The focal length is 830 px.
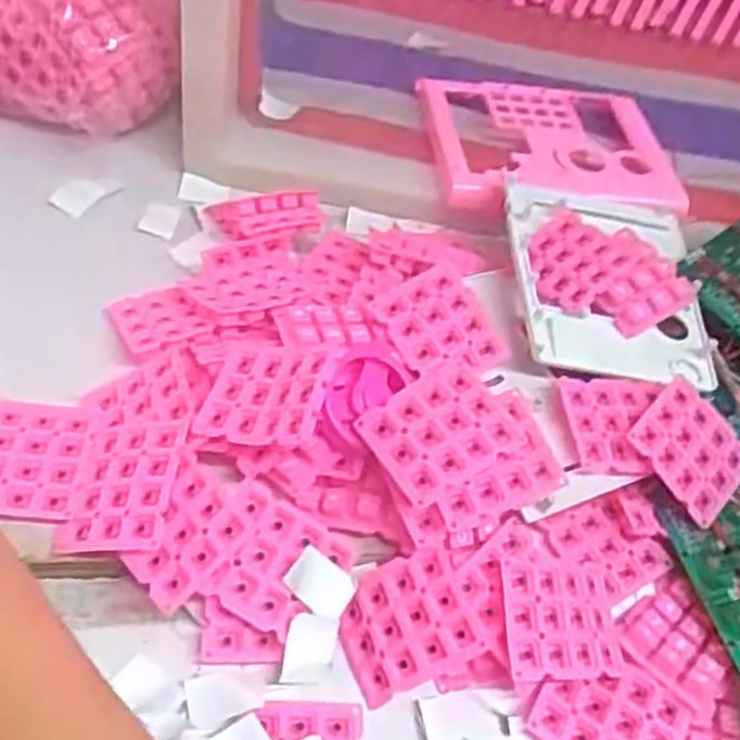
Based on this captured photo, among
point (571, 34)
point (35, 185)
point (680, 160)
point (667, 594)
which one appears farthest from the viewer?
point (571, 34)

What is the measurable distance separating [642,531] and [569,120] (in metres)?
0.313

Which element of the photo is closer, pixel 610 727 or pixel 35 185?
pixel 610 727

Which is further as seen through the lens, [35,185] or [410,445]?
[35,185]

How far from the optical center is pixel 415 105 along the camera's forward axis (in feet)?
1.894

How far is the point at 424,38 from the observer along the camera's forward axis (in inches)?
25.51

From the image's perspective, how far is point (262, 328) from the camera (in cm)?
43.0

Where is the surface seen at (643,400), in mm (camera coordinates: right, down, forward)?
(136, 15, 411)

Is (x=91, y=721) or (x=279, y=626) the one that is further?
(x=279, y=626)

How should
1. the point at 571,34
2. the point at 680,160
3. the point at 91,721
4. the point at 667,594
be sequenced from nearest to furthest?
the point at 91,721
the point at 667,594
the point at 680,160
the point at 571,34

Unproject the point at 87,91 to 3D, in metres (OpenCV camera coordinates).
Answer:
(-0.167, -0.164, 0.494)

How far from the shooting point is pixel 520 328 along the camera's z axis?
0.449m

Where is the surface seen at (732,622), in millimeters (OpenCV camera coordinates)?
(162, 113, 369)

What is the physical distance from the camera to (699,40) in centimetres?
72.0

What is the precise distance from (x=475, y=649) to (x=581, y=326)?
184 millimetres

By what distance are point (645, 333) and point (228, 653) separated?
270mm

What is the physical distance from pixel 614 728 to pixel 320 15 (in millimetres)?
549

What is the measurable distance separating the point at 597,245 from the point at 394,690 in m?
0.258

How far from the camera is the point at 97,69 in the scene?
48.8cm

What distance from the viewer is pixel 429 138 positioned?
553 millimetres

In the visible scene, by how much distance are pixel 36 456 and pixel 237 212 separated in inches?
6.98

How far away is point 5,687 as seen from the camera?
21.5 centimetres

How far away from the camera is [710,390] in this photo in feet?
1.442
